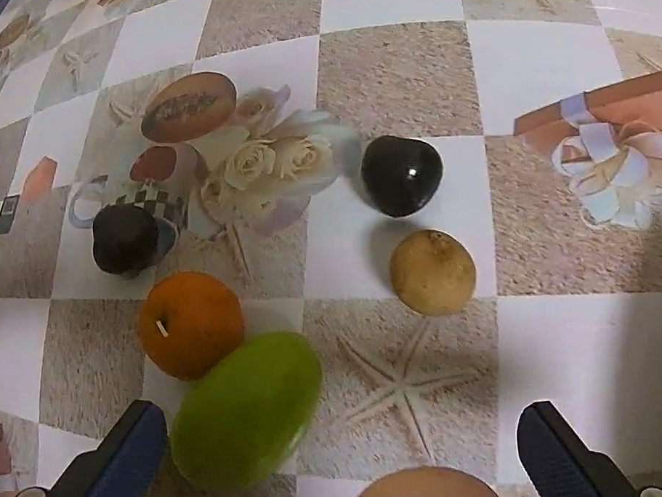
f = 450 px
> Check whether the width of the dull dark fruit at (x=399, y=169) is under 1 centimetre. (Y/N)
N
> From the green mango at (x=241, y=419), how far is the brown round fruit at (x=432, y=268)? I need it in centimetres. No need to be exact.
The distance is about 7 centimetres.
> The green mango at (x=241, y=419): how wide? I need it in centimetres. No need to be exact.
My estimate is 3 centimetres.
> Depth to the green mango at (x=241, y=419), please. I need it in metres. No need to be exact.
Somewhere near 0.12 metres.
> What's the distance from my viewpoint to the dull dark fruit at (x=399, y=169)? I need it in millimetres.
Depth: 137 millimetres.
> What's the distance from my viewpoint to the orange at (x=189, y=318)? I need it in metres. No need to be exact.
0.13 metres, roughly.
